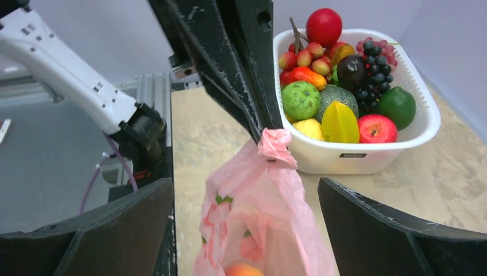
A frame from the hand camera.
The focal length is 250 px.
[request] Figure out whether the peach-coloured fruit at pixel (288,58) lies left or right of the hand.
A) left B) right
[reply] B
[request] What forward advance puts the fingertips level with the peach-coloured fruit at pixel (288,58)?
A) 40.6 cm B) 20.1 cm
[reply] A
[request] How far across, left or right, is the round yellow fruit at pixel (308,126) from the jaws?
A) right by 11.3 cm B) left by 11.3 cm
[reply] A
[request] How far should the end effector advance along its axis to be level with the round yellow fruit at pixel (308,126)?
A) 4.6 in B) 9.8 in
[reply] B
